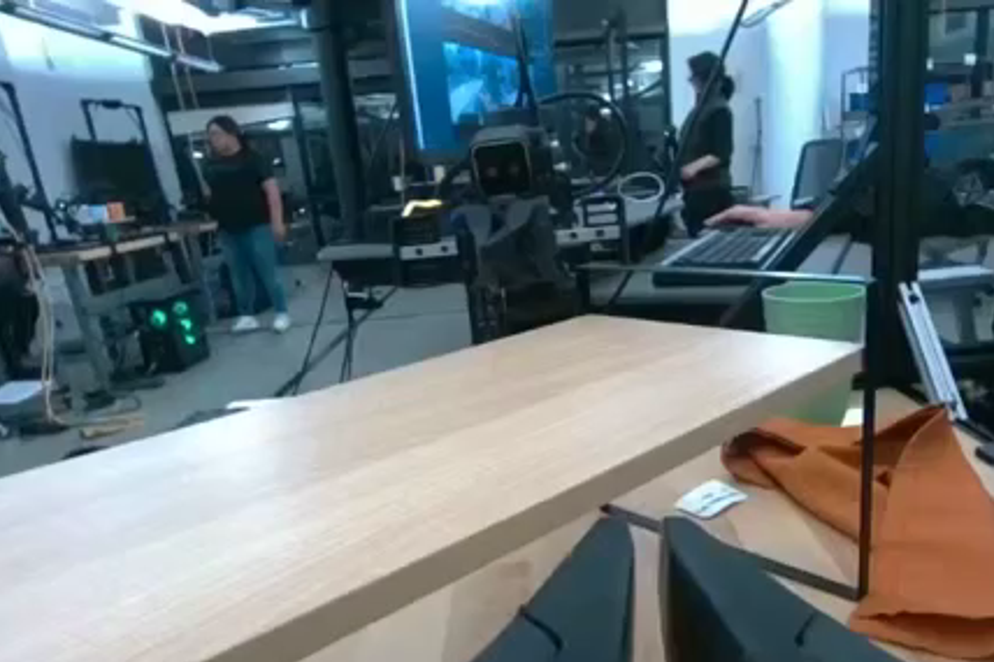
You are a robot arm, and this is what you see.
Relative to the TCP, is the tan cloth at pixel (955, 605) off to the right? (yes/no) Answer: Yes
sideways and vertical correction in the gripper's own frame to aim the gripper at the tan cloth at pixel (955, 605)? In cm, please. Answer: Shift 18.1 centimetres right and 16.0 centimetres down.
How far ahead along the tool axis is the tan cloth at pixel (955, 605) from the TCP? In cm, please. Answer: 22.9 centimetres from the fingertips.
